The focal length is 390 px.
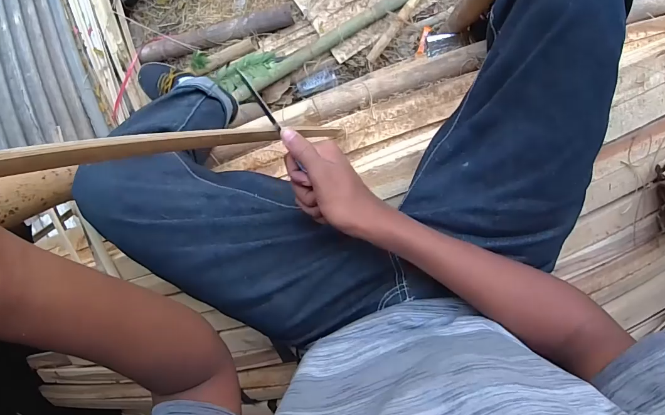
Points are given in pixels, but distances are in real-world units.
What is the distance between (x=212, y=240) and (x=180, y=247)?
0.117 feet

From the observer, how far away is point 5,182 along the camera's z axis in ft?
1.155

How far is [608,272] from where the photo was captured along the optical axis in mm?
569

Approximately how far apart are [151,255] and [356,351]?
240mm

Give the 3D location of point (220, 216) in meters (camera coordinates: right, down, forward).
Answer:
(-0.123, 0.011, 0.415)

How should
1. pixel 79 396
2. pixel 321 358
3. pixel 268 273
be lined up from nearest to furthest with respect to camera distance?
pixel 321 358
pixel 268 273
pixel 79 396

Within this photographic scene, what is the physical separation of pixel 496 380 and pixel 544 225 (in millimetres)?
205

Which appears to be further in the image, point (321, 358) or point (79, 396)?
point (79, 396)

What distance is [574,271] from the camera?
57.3 centimetres

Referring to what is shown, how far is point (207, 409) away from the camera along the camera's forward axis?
26.6 centimetres

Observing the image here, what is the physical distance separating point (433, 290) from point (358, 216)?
0.126 metres

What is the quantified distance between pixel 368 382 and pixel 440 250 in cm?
13.2

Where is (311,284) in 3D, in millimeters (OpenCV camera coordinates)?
(-23, 88, 432)

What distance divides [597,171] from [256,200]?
522 mm

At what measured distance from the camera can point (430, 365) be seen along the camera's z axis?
0.275 meters

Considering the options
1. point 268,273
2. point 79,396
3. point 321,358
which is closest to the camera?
point 321,358

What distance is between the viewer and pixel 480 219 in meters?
0.385

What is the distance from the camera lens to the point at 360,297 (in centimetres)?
43.1

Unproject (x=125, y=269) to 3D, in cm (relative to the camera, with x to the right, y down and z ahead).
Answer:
(-39.5, 12.8, 66.1)

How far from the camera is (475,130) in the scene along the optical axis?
0.382 meters

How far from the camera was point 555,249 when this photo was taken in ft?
1.335

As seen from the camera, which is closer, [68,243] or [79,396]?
[68,243]
